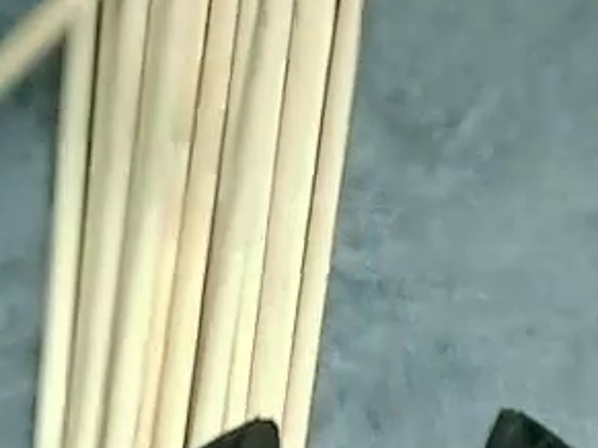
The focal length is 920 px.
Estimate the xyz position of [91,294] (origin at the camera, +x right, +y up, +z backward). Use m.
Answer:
(-0.043, -0.015, -0.196)

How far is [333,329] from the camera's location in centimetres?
20.5

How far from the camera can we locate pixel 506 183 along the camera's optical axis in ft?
0.695

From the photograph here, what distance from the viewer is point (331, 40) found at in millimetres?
205

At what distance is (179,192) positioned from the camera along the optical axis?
196 millimetres

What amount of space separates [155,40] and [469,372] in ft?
0.330

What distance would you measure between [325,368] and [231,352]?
0.024 meters

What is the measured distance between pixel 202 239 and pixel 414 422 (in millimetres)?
63

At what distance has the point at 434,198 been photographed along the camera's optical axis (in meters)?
0.210

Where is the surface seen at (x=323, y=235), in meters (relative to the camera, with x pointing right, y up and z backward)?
(0.005, -0.002, -0.202)

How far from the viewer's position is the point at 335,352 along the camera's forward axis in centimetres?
20.5

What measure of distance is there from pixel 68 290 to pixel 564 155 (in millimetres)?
115

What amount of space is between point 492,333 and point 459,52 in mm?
65

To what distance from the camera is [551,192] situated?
0.698 ft

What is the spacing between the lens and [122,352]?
0.194 metres

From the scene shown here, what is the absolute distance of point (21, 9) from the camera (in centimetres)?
20.3

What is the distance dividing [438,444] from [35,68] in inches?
4.73

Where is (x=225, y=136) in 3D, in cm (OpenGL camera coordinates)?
(-1.6, 1.8, -19.9)
